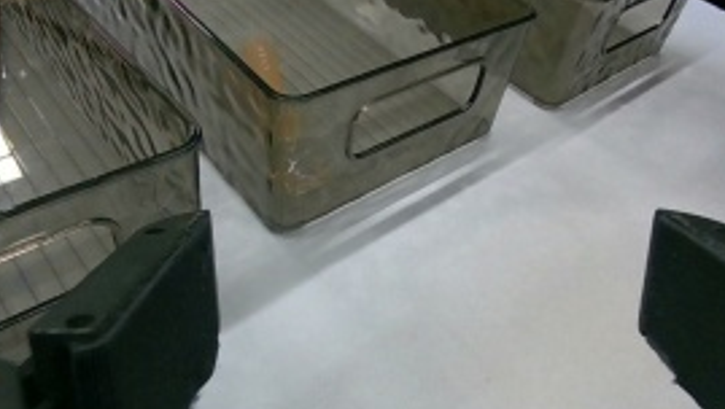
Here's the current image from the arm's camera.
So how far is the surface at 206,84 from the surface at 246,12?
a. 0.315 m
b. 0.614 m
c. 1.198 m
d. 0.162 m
d
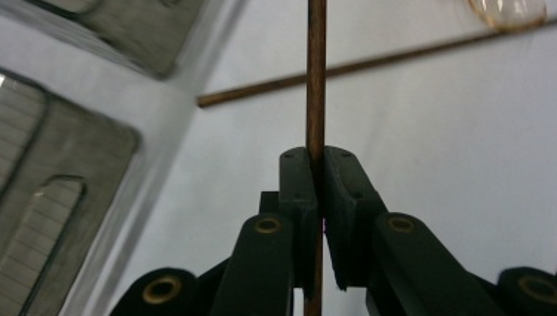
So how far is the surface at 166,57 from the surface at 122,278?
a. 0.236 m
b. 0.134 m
b
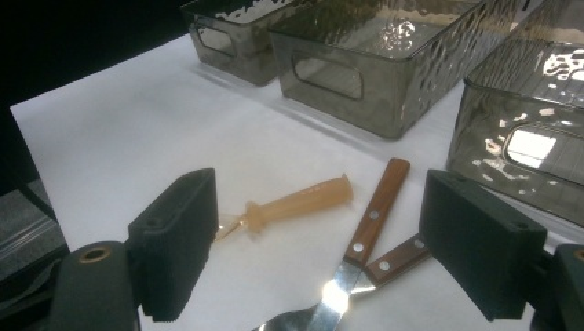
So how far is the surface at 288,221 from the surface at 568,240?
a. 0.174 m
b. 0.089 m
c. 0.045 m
a
